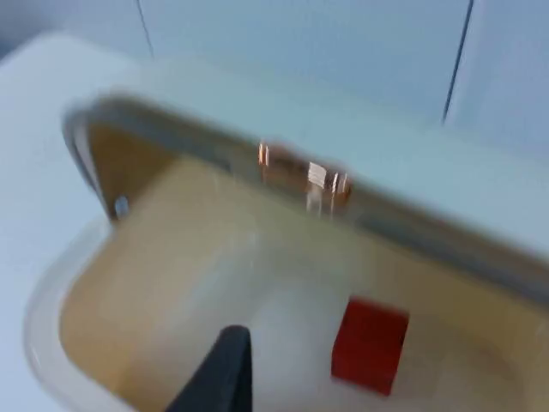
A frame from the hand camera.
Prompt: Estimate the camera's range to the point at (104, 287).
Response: 37.2 centimeters.

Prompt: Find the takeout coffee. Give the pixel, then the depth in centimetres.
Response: No takeout coffee visible.

